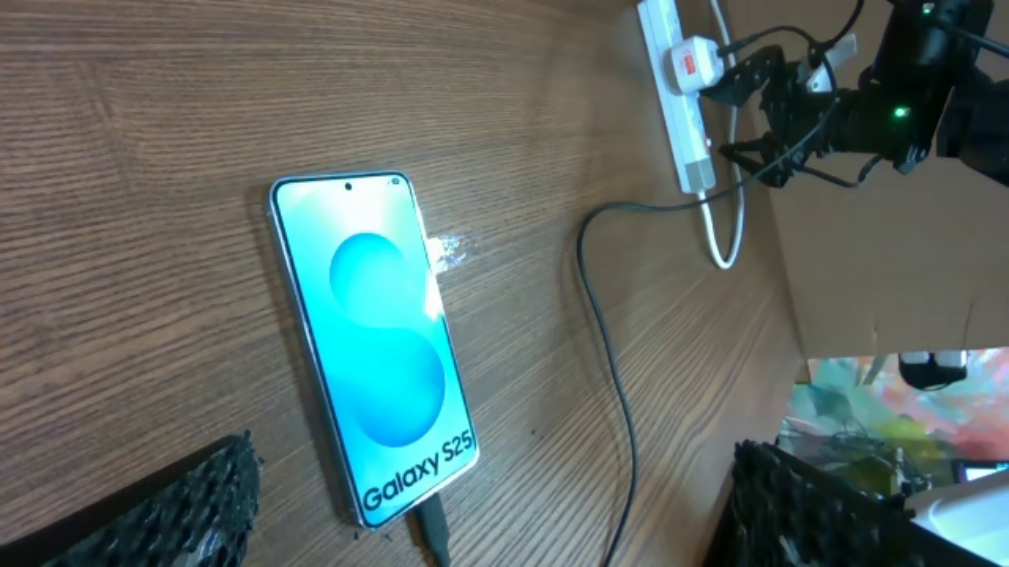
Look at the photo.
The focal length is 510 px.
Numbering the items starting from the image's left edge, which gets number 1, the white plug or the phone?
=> The phone
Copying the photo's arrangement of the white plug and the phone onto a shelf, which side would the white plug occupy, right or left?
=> Right
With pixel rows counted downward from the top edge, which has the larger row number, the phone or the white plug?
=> The phone
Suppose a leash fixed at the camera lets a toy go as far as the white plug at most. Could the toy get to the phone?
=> Yes
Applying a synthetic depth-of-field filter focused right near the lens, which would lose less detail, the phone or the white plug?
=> The phone
